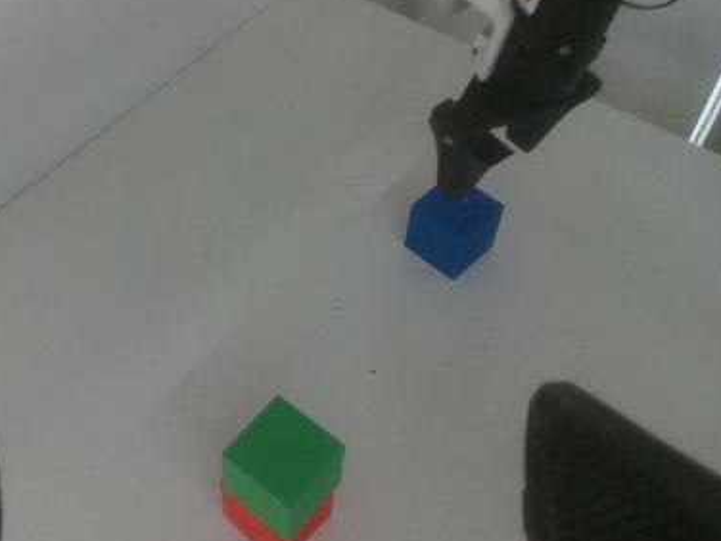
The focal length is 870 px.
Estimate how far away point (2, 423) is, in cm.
63.3
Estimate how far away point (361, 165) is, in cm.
78.3
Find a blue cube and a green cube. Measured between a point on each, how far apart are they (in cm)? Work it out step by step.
Blue cube: pixel (453, 227), depth: about 66.4 cm
Green cube: pixel (282, 461), depth: about 48.2 cm
Offset in the image plane: about 19.2 cm
Depth offset = 66.4 - 48.2 = 18.2 cm
Total distance = sqrt(offset in the image plane^2 + depth offset^2) = sqrt(19.2^2 + 18.2^2) = 26.5 cm
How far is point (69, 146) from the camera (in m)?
0.779
